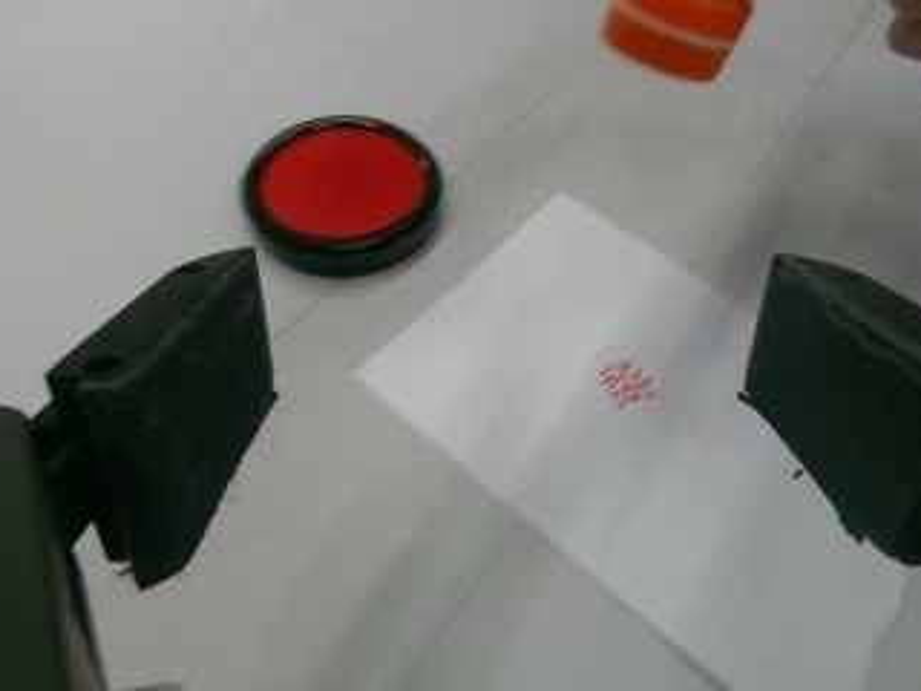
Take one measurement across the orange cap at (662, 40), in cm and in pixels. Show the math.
Actual span ≈ 2.4 cm
Endpoints: (605, 40), (735, 40)
Span in pixels = 735 − 605 = 130 px
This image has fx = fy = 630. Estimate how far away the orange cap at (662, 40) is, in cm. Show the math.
Depth = focal length × actual span / span in pixels = 630 × 2.4 / 130 = 11.6 cm
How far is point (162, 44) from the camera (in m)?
0.276
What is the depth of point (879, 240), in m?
0.234
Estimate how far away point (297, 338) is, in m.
0.195
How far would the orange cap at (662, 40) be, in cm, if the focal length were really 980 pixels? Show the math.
Depth = focal length × actual span / span in pixels = 980 × 2.4 / 130 = 18.1 cm
